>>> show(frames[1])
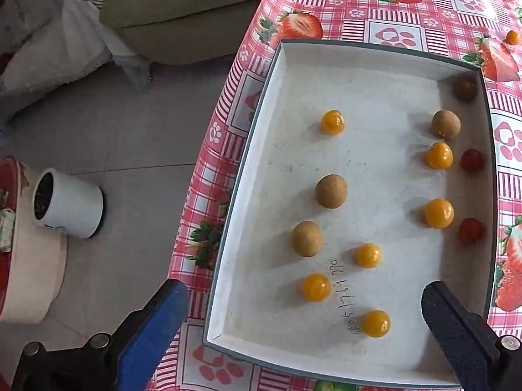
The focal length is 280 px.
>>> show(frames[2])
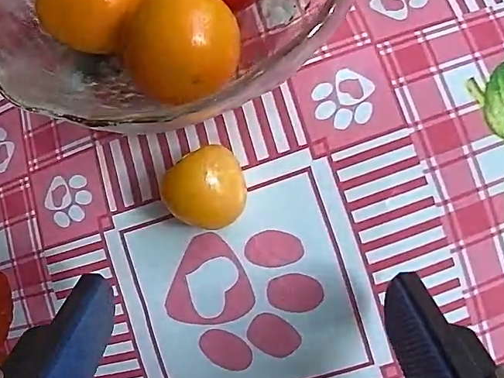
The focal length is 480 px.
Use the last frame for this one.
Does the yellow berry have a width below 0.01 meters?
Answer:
no
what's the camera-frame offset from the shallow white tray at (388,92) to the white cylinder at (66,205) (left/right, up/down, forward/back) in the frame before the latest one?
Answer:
left 0.952 meters / down 0.125 meters / forward 0.505 meters
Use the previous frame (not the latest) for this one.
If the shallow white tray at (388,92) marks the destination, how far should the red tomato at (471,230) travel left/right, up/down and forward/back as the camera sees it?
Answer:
left 0.052 meters / up 0.132 meters / forward 0.060 meters
